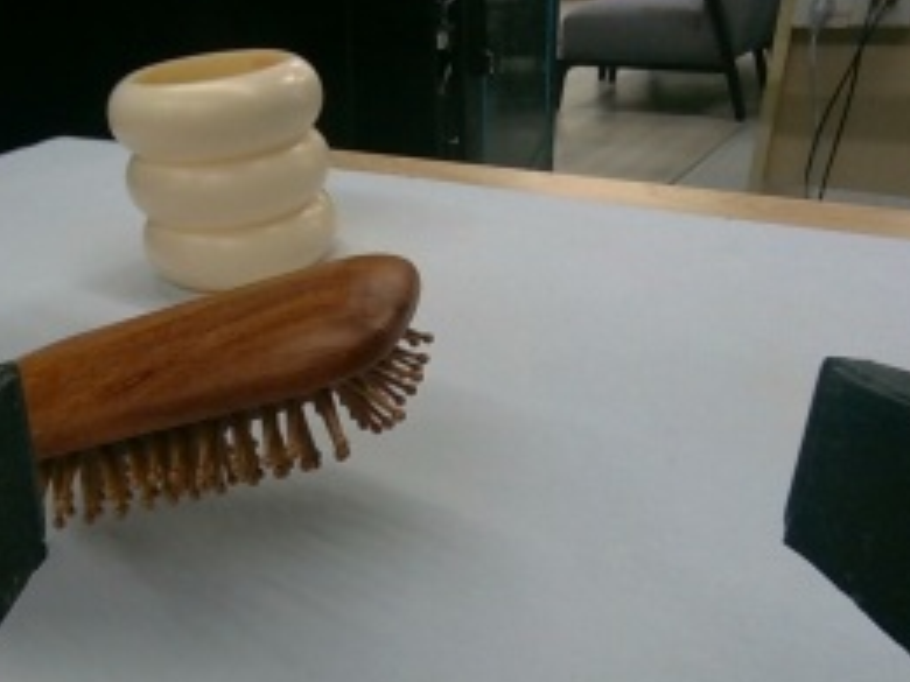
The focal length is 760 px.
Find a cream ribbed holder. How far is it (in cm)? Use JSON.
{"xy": [215, 113], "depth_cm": 33.3}
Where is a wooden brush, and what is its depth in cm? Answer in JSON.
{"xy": [176, 393], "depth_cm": 17.0}
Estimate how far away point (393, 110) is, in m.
1.59
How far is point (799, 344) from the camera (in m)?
0.29
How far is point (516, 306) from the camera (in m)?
0.34
